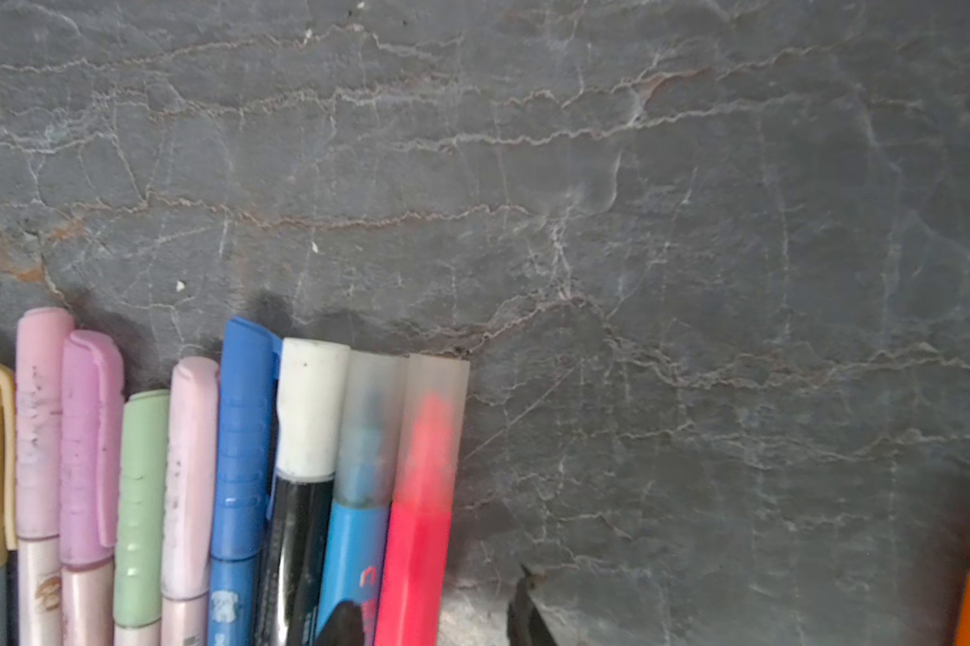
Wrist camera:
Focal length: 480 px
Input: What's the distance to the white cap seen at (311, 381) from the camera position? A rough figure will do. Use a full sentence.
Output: In this image, the depth of the white cap seen at (311, 381) is roughly 5 in.
